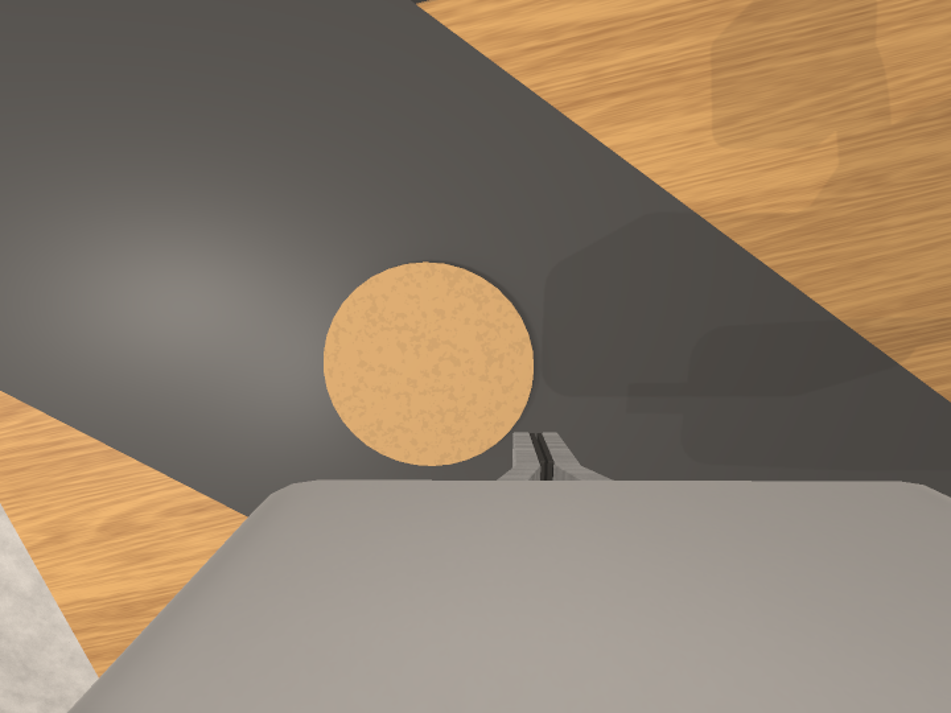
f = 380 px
Q: How much approach distance remains between the fingertips and the coaster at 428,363? Use a full sentence.
A: The along-axis distance from the fingertips to the coaster works out to 56 mm.
Q: Along the direction of approach, how far does the spot at 173,16 lie ahead of the tips? Use a full sentence.
A: Depth-wise, along the approach, the spot at 173,16 lies in front of the fingers by 58 mm.
Q: Which way is the spot at 370,3 from the fingertips, left or right, and how far? Use a full sentence.
A: Compared with the fingertips, the spot at 370,3 sits off to the side by 65 mm left.
Q: Verify: TCP axis passes within 20 mm of the coaster. Reply YES or NO.
A: NO
Q: What 3D move, in the hand's own frame, puts the fingertips on the spot at 810,126? Use a full sentence.
A: The hand-frame displacement from the fingertips to the spot at 810,126 is 130 mm right, 129 mm up and 61 mm forward.
